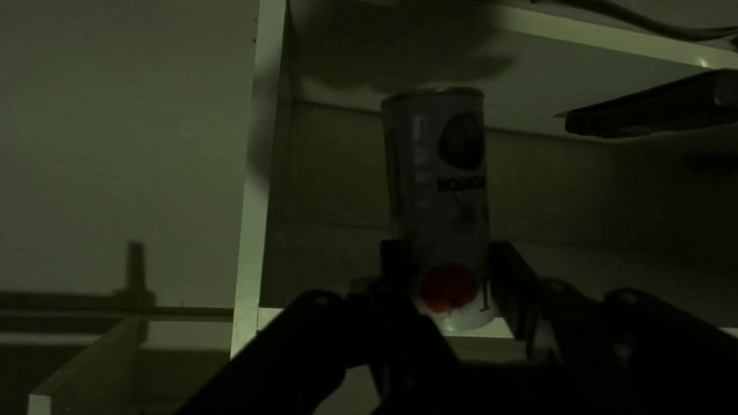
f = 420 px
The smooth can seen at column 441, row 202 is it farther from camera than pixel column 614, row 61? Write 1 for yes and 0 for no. 0
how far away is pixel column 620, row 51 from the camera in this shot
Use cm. 25.9
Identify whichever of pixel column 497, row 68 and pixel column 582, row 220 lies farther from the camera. pixel column 582, row 220
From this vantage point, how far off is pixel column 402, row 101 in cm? 15.6
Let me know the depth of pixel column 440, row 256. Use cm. 15.6
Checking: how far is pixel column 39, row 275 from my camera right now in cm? 57.8
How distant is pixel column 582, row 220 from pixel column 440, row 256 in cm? 63.0
